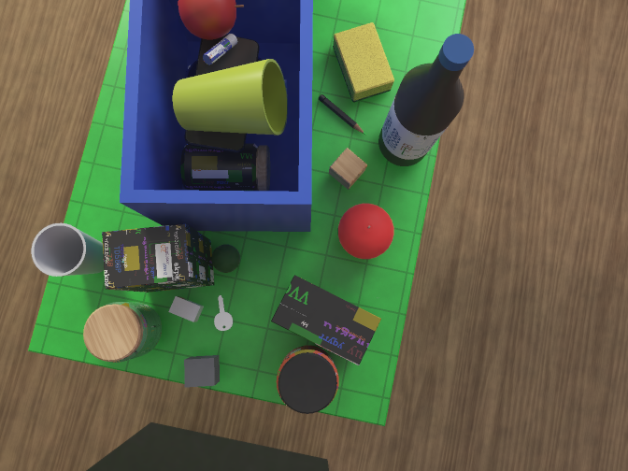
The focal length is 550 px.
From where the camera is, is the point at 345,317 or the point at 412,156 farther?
the point at 412,156

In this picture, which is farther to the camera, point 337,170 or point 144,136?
point 337,170

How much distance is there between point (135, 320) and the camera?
0.685 m

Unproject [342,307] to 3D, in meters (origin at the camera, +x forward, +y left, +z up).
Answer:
(0.702, -0.037, -0.093)

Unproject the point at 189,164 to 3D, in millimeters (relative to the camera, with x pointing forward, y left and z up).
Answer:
(734, 166, 94)

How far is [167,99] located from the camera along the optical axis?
2.347 ft

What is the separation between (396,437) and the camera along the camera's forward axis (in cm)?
162.0

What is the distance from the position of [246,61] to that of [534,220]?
4.251 feet

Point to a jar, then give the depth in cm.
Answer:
(121, 331), 68.3 cm

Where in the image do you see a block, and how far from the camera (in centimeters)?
[186,308], 75.8 centimeters

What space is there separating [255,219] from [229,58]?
0.200 meters

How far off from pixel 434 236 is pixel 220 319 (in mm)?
1055

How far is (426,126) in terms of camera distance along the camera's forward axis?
0.630 m

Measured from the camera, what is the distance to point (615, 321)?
1.669 metres

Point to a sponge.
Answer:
(363, 62)

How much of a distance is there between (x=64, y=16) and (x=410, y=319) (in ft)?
4.760

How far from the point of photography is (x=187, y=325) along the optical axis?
779 millimetres

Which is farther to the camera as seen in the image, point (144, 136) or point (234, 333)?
point (234, 333)

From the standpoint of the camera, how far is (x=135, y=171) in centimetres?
58.7

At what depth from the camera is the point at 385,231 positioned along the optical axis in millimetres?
733
